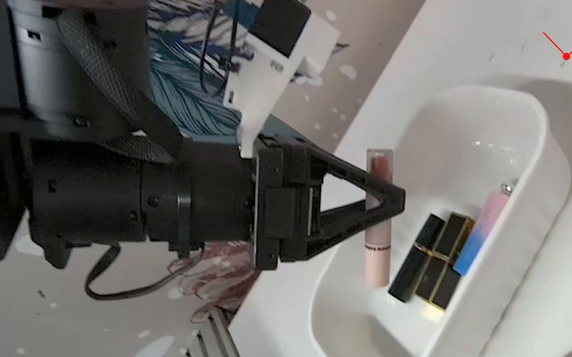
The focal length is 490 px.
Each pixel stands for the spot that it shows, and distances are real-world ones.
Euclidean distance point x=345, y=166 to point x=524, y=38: 0.29 meters
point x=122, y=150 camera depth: 0.28 meters
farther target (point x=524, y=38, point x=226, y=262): point x=226, y=262
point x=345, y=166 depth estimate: 0.30 meters
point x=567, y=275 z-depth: 0.30 meters
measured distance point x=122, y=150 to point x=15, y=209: 0.06 meters
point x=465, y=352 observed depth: 0.32 meters
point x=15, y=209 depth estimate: 0.28 meters
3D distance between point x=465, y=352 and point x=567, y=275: 0.09 meters
